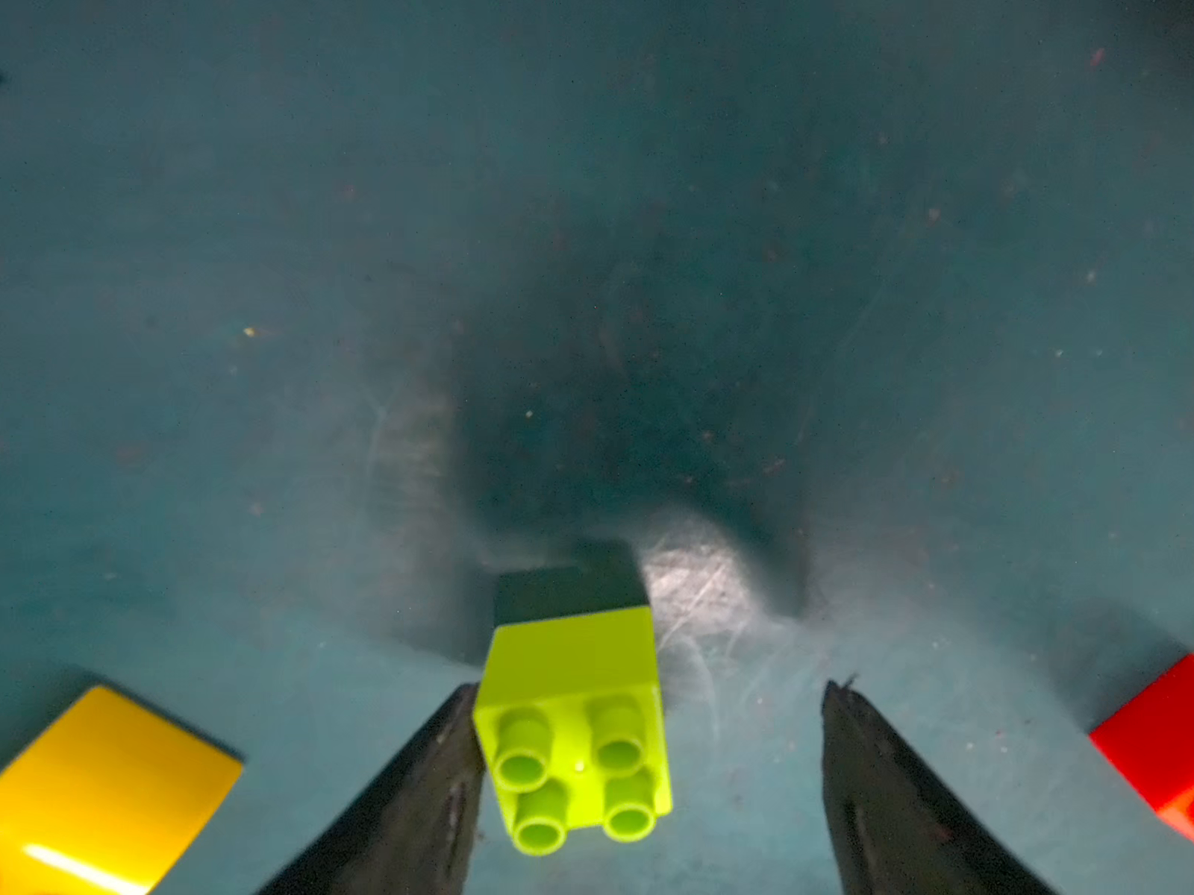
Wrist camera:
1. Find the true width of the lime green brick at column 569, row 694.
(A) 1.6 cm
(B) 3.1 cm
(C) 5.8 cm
(B)
